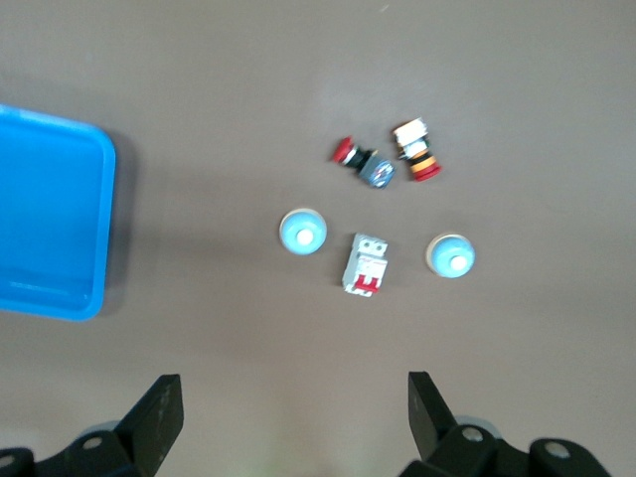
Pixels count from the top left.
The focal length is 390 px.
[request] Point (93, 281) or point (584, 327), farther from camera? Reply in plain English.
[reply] Point (584, 327), by depth.
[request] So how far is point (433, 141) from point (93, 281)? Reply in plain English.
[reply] Around 19.5 in, point to point.
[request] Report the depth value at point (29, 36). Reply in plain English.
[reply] Its depth is about 18.2 in.
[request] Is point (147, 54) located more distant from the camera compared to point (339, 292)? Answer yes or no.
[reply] no
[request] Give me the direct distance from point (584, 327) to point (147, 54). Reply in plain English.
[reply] About 29.5 in.
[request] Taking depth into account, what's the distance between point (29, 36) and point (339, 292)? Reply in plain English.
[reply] approx 20.1 in
